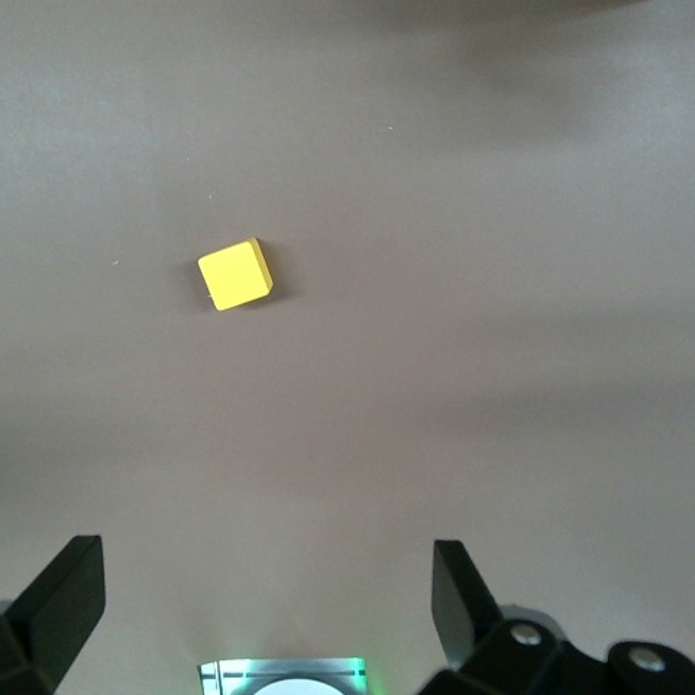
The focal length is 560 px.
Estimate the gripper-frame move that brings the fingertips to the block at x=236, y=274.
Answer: 5.0 centimetres left, 8.7 centimetres up and 33.9 centimetres forward
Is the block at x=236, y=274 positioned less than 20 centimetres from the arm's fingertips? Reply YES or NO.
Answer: NO
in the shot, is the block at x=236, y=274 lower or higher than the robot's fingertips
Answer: higher
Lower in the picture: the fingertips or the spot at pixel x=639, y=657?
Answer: the spot at pixel x=639, y=657
